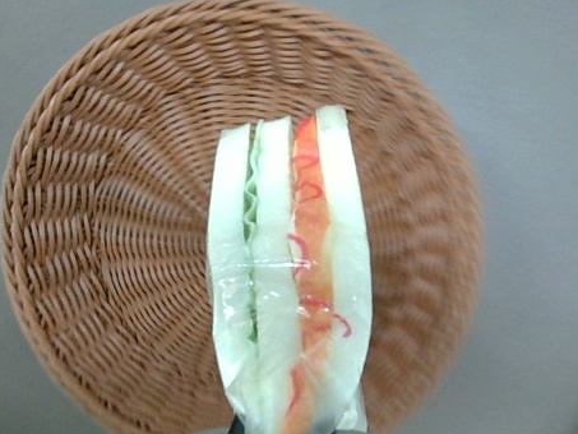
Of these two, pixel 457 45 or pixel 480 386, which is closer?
pixel 457 45

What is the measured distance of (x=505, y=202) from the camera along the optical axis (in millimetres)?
333

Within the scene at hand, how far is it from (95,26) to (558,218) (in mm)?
342

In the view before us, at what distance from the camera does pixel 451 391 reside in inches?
13.82

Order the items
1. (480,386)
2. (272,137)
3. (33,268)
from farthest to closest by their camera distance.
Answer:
(480,386)
(33,268)
(272,137)

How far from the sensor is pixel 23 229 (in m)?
0.319

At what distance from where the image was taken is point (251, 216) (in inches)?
5.89

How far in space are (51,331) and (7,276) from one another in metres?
0.043

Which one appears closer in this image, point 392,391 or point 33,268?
point 392,391

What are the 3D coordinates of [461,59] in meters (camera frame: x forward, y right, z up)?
(0.327, 0.115, 0.104)

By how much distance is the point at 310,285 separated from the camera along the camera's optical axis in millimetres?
138

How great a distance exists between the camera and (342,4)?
332 mm

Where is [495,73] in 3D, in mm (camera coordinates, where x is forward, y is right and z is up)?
(325, 138, 96)

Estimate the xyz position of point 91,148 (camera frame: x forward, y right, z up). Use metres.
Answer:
(0.334, -0.127, 0.044)

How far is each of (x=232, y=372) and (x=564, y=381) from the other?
31.2 centimetres

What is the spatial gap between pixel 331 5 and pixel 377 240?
157mm

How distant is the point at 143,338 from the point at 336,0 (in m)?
0.268

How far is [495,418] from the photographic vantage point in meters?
0.349

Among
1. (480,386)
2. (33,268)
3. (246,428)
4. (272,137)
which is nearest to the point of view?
(246,428)

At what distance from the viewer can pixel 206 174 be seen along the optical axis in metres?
0.339

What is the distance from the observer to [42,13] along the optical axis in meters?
0.354

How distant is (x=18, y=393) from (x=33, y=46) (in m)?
0.255

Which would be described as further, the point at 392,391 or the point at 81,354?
the point at 81,354
